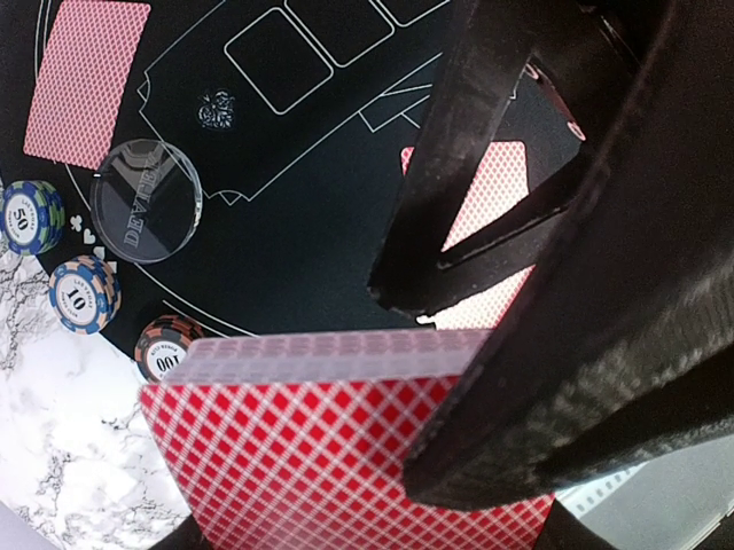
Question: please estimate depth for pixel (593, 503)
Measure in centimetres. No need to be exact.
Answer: About 28 centimetres

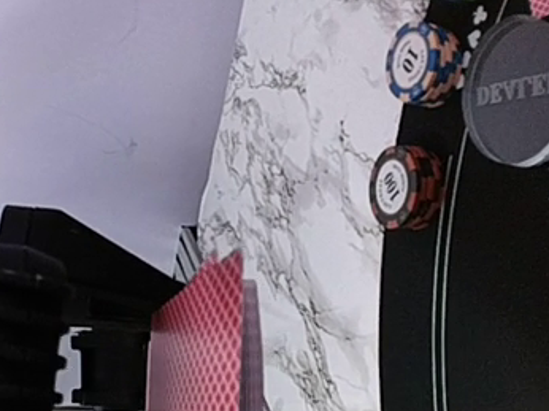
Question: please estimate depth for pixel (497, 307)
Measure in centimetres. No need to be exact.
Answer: About 21 centimetres

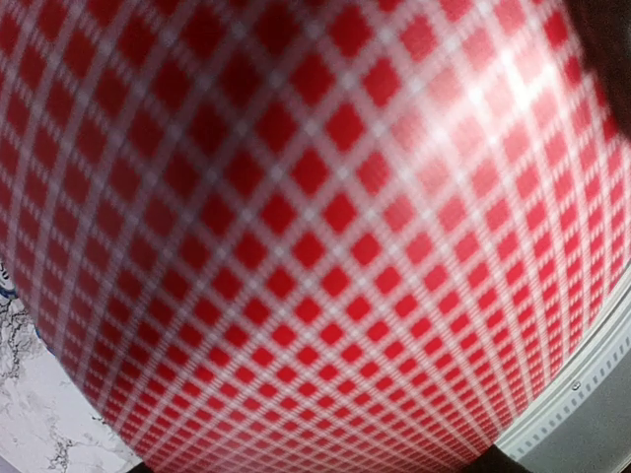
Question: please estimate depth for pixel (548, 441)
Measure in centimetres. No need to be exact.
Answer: About 26 centimetres

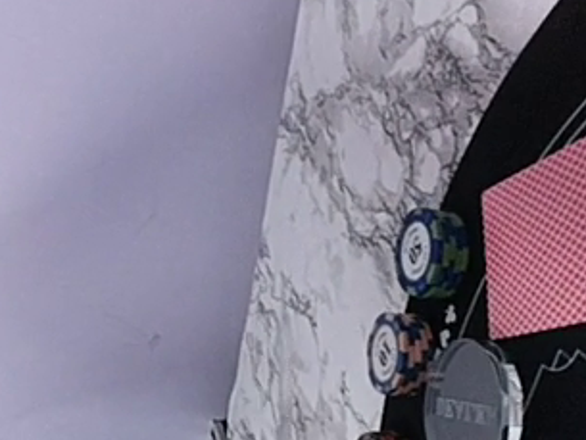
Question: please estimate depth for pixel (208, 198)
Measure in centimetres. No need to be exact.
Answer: About 67 centimetres

